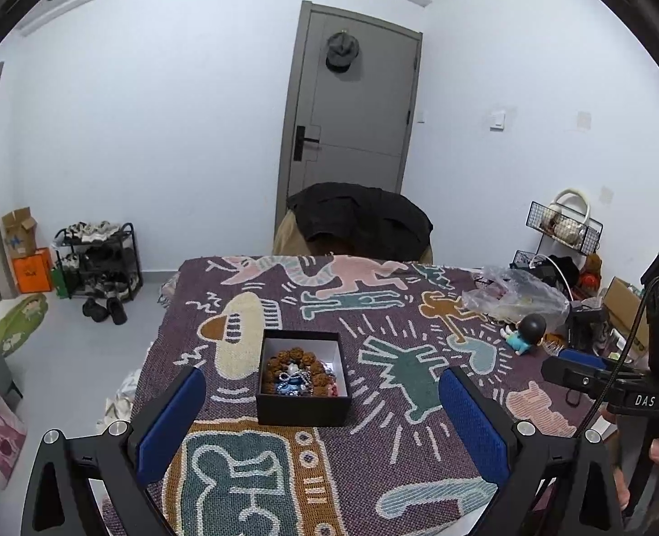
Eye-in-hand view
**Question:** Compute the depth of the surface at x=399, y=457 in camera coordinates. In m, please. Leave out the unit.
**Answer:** 0.26

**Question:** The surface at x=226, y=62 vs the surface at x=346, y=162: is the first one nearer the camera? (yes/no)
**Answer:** yes

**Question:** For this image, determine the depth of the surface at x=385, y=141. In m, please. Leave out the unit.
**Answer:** 1.81

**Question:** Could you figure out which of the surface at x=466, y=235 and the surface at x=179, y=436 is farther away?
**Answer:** surface at x=466, y=235

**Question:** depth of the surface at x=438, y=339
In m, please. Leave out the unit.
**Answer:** 0.49

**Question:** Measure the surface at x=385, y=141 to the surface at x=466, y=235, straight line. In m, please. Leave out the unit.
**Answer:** 0.92

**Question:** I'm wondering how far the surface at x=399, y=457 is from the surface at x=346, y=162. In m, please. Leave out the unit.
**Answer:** 1.82

